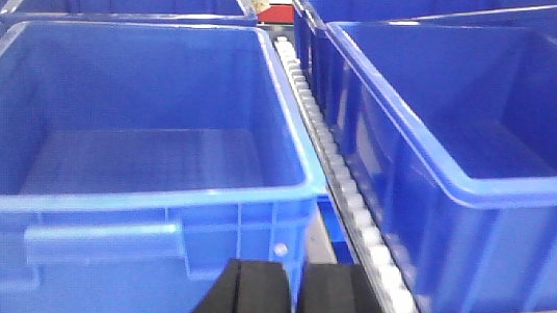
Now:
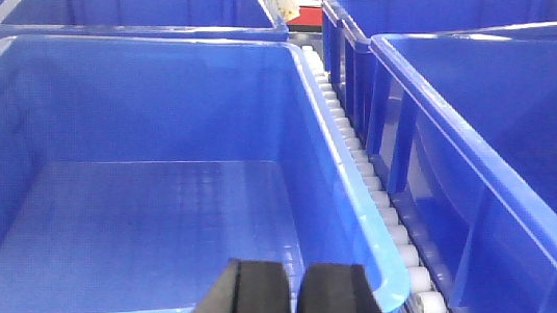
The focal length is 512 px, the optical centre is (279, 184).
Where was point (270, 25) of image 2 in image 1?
[242, 13]
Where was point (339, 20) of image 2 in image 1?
[303, 10]
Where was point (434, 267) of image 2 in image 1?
[375, 210]
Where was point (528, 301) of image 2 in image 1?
[425, 213]
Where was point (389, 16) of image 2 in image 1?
[352, 8]
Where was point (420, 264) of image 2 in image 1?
[364, 207]
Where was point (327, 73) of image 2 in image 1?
[299, 60]
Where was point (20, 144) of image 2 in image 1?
[32, 112]
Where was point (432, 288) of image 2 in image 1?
[372, 224]
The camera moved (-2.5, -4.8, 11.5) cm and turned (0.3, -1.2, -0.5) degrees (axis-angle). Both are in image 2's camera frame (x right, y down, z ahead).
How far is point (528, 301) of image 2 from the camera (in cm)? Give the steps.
Same point in image 1: (425, 213)
Lens distortion: small
Corrected for the turn = (425, 213) rotated by (-0.3, 1.2, 0.5) degrees = (436, 217)
Parallax in x = 436 - 528 = -92 px
Pixels from centre = 436 - 279 = 157 px
Depth = (focal length * move right - pixels from centre * move ahead) / parallax = (512 * (-2.5) - 157 * 11.5) / (-92) = (-1280 - 1805.5) / (-92) = -3085.5 / (-92) = 33.5 cm
